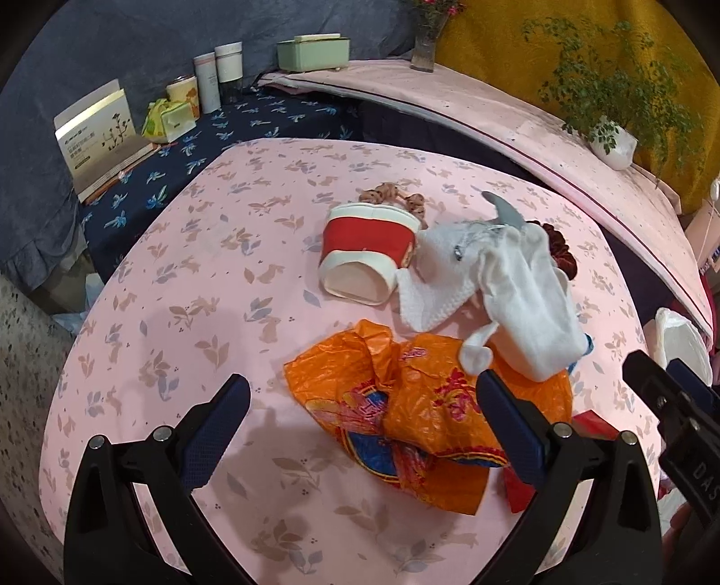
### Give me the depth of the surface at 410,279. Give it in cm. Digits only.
20

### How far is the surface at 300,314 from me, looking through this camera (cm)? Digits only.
22

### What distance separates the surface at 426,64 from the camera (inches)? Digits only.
31

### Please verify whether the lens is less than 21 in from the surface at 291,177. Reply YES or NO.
YES.

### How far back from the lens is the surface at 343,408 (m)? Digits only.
0.17

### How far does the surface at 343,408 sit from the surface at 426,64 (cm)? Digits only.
118

